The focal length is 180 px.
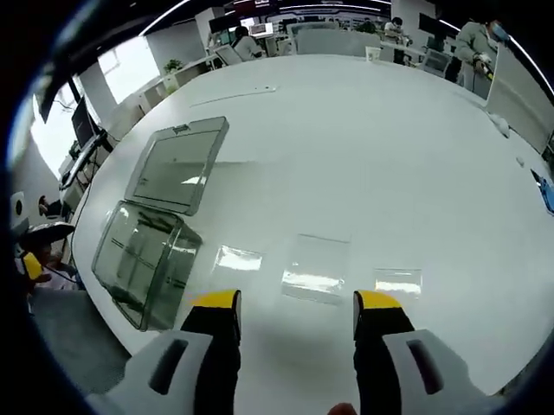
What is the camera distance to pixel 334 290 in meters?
0.139

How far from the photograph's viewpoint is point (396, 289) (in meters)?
0.129

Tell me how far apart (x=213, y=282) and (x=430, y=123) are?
1.468ft

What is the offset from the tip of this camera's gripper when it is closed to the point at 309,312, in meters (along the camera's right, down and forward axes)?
(0.003, 0.028, 0.004)

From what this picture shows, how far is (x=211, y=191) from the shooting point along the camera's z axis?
21.8cm

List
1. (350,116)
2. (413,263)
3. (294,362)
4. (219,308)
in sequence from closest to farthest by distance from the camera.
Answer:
(219,308) → (294,362) → (413,263) → (350,116)

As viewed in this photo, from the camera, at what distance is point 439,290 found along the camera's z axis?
117mm

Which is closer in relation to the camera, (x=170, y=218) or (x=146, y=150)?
(x=170, y=218)

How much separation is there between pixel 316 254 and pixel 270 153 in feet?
0.504

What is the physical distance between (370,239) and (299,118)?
9.17 inches

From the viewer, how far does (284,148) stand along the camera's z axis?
0.245 metres

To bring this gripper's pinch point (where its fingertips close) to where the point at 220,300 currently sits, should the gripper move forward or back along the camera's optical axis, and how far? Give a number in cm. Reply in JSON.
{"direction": "back", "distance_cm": 4.5}

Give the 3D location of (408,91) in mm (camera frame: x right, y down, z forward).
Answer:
(330, -338, 354)

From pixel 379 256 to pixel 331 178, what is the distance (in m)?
0.102

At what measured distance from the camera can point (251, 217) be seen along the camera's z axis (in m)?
0.189

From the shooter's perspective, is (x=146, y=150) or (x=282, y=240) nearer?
(x=282, y=240)

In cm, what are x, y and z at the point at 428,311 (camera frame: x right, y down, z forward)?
(12.3, 9.1, 11.0)

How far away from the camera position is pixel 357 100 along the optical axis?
313mm

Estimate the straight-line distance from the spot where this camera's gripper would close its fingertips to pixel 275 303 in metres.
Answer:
0.036

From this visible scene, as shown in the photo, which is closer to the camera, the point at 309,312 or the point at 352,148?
the point at 309,312

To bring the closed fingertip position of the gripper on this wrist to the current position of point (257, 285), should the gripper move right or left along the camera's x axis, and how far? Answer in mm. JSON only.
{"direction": "left", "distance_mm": 41}

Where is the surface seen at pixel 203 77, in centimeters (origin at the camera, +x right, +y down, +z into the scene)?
(-51.2, -77.6, 76.0)

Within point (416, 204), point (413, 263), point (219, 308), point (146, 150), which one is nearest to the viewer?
point (219, 308)

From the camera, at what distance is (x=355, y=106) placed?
29.7 cm

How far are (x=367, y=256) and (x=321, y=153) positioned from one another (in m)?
0.143

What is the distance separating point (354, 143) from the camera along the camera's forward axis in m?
0.234

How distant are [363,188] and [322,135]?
0.366 ft
